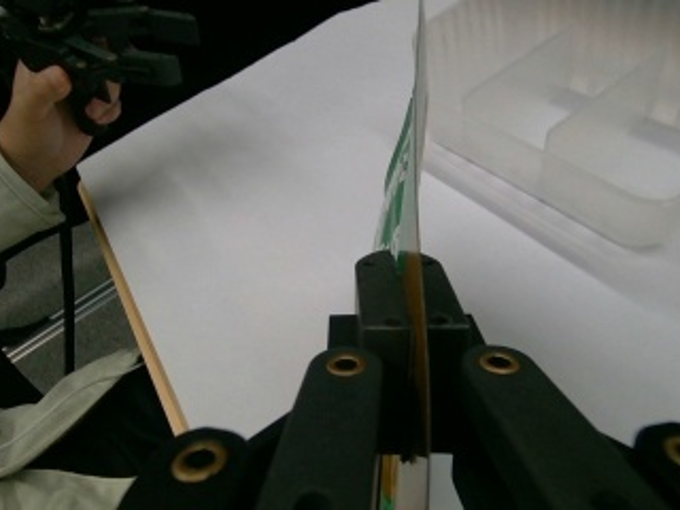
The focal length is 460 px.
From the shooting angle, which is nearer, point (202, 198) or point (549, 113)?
point (549, 113)

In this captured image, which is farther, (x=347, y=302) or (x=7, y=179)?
(x=7, y=179)

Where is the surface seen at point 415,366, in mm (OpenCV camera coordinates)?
(13, 19, 79)

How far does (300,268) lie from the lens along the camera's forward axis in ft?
1.184

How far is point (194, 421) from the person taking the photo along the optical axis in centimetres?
30.2

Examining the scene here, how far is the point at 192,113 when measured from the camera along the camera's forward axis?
562mm

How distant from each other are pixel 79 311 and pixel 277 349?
4.289ft

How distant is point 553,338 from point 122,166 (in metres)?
0.475

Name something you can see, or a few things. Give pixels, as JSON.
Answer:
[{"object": "packet", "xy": [406, 181]}]

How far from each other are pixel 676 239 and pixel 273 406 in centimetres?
28.0

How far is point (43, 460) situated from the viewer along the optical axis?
373 millimetres

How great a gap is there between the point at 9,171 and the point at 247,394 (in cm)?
28.8

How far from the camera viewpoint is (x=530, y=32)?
1.333 feet

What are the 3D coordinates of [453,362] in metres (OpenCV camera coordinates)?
(0.019, 0.018, 0.078)

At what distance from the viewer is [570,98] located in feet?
1.304

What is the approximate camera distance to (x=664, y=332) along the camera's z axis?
25.5cm

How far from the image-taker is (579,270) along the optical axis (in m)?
0.294

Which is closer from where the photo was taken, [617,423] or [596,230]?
[617,423]
